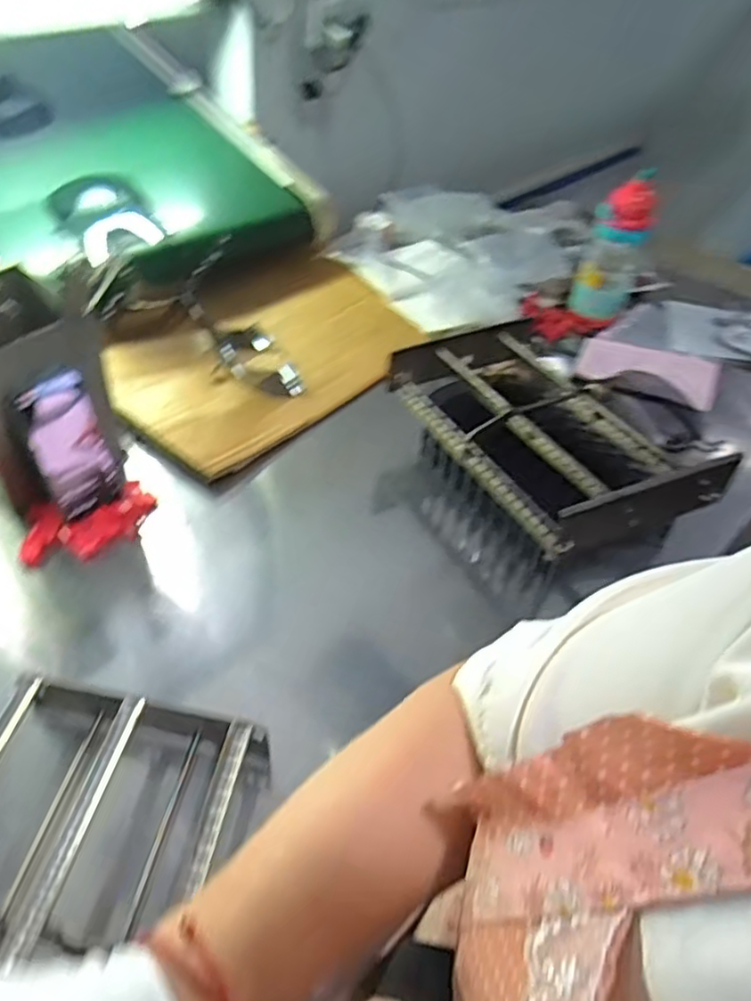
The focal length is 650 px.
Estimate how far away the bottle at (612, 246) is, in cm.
99.8
